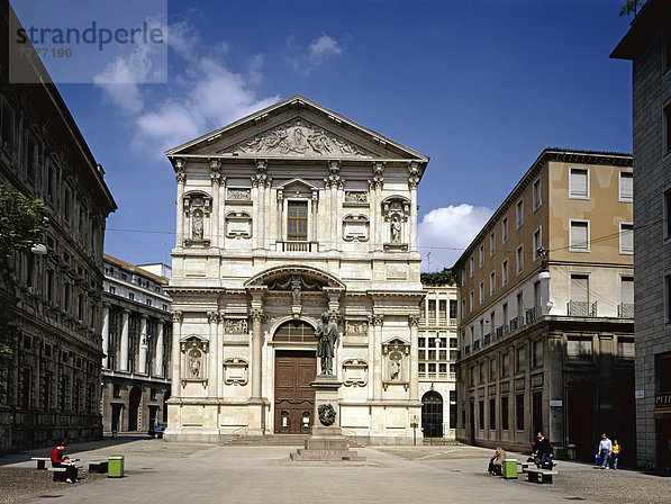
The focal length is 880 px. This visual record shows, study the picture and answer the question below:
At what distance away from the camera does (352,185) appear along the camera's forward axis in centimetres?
5809

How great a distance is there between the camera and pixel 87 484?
24.8 m

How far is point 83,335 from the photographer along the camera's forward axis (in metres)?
56.3

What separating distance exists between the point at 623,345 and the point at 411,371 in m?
15.2

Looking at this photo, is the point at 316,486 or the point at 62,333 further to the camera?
the point at 62,333

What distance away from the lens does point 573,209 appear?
151 feet

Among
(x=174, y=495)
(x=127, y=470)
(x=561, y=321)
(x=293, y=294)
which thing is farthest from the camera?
(x=293, y=294)

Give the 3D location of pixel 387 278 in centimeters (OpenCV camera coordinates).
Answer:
(335, 171, 5694)

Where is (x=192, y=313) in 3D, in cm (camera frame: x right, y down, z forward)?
(-915, 393, 5628)

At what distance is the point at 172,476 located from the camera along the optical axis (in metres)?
27.7

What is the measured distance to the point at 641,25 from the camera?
3416 centimetres

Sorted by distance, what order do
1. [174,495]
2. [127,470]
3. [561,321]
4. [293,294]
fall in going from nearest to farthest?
[174,495] < [127,470] < [561,321] < [293,294]

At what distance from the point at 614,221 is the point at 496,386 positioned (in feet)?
51.5

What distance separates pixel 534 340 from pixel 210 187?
23.2m

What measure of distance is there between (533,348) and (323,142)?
2004 cm

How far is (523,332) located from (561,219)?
7136 mm

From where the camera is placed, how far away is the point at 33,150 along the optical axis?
42.2 metres

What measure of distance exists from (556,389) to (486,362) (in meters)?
16.8

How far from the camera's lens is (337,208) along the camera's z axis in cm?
5763

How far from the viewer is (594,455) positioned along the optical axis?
1718 inches

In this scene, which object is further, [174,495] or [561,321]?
[561,321]

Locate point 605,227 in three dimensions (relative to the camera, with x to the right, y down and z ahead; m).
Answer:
(14.06, -1.26, 45.76)

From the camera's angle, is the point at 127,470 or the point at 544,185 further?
the point at 544,185
